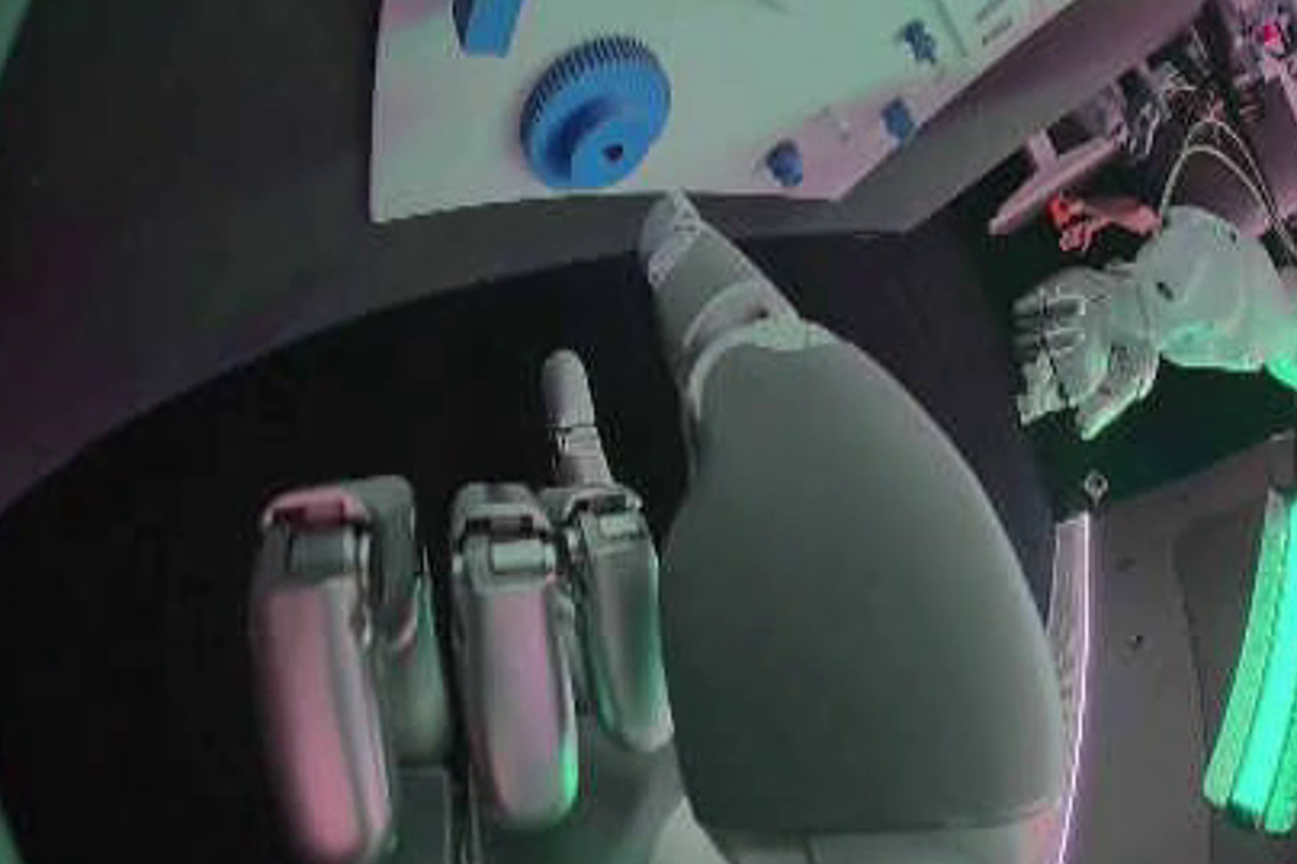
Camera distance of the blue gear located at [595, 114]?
Estimated at 13.4 cm.
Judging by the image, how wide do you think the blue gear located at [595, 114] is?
It's about 5.5 cm across.
